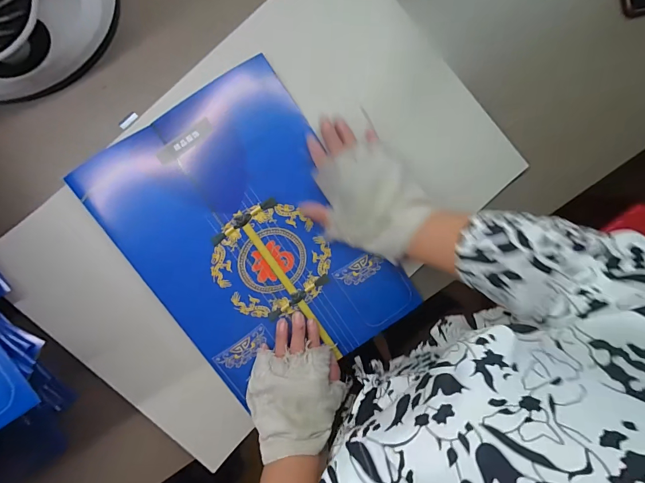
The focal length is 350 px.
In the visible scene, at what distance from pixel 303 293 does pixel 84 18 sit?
40.4 centimetres

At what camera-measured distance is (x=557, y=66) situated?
54.3 cm

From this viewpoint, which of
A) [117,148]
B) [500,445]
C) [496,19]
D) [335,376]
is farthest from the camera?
[496,19]

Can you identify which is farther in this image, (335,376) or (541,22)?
(541,22)

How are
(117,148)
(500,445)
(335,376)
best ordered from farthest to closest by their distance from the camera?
(335,376), (117,148), (500,445)

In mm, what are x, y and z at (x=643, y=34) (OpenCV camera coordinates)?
(474, -306, 509)

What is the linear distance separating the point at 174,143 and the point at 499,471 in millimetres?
440

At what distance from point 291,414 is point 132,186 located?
1.131ft

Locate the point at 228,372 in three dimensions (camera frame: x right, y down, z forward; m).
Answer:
(-0.124, 0.173, 0.470)

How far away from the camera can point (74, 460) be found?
1.575 feet

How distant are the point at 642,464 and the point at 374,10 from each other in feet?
1.704

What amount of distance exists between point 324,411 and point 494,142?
42.2 cm

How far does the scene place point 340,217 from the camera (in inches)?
17.02

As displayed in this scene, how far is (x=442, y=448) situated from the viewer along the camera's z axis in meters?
0.191

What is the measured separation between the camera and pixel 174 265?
0.453 metres

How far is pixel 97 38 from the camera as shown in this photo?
1.320ft

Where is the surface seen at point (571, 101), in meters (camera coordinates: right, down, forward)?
(0.398, -0.224, 0.553)

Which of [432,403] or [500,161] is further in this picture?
[500,161]

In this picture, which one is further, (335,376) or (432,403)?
(335,376)

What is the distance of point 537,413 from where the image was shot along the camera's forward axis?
18.5 centimetres

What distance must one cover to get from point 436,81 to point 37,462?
738 mm

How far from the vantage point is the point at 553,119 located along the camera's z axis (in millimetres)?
558

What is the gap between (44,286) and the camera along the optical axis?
43.8 centimetres
